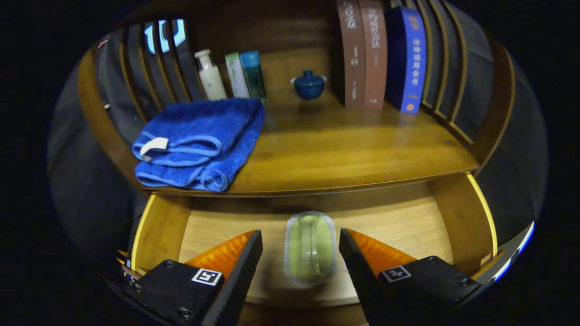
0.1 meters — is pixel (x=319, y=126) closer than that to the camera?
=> No.
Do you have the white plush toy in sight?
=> No.
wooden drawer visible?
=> Yes.
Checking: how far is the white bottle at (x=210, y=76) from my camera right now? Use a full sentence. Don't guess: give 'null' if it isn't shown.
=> The camera's distance to the white bottle at (x=210, y=76) comes out to 0.290 meters.
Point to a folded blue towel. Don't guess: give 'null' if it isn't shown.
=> (x=198, y=142)
